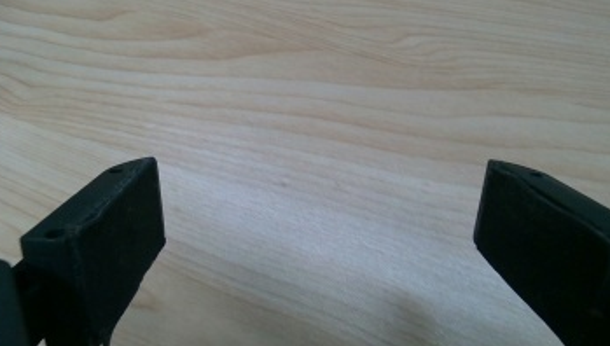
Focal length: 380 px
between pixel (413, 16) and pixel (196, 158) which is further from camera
Probably pixel (413, 16).

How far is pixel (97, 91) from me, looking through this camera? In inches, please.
I'd estimate 6.7 in.

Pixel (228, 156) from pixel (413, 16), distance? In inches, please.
Around 5.0 in, point to point.

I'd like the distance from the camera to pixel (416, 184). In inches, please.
Estimated at 5.8 in.

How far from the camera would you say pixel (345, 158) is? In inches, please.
Roughly 6.0 in from the viewpoint.

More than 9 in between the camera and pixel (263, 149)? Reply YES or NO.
NO

